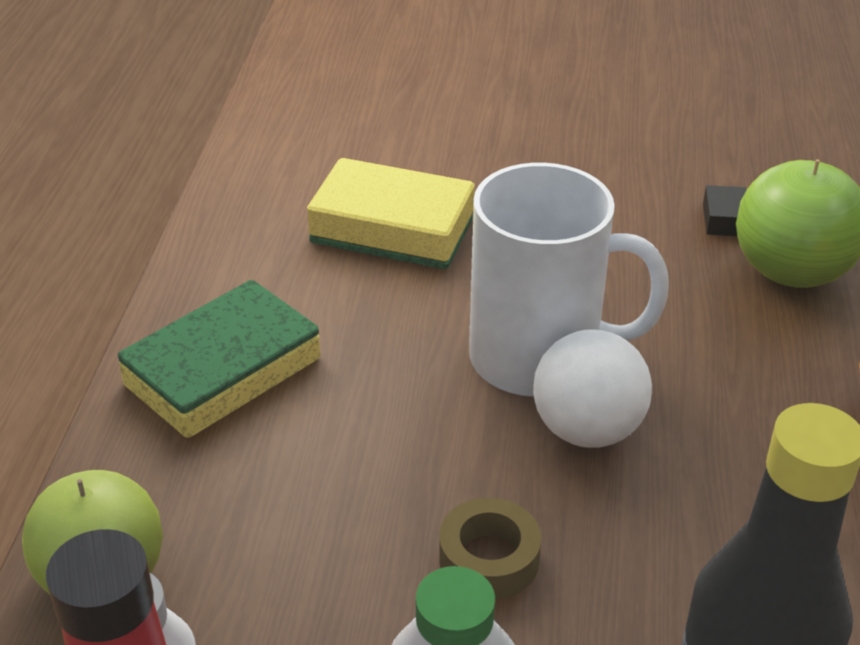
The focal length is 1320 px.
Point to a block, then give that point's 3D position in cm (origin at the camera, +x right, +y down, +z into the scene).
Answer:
(722, 209), at (20.2, -7.8, 91.2)

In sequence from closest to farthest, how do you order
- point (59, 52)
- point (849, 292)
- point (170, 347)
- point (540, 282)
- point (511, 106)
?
point (540, 282) < point (170, 347) < point (849, 292) < point (511, 106) < point (59, 52)

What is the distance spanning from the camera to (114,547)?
0.406 metres

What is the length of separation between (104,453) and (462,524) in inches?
8.47

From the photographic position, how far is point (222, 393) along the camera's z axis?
76.5 centimetres

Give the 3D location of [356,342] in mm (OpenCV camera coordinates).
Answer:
(-46, 13, 829)

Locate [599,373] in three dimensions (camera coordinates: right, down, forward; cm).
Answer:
(9.2, 2.8, 71.7)

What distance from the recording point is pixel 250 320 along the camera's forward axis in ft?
2.639

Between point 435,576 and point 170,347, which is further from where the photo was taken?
point 170,347

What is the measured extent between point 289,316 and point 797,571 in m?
0.414

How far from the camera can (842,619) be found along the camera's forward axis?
48.6cm

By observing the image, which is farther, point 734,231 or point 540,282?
point 734,231

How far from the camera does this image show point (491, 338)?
2.552 ft

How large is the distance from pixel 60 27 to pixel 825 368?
6.710 feet

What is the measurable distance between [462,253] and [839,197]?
9.73 inches

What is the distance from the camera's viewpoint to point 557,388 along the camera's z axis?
2.375 ft

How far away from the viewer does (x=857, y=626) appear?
2.184 ft

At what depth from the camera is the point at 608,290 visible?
2.853 ft
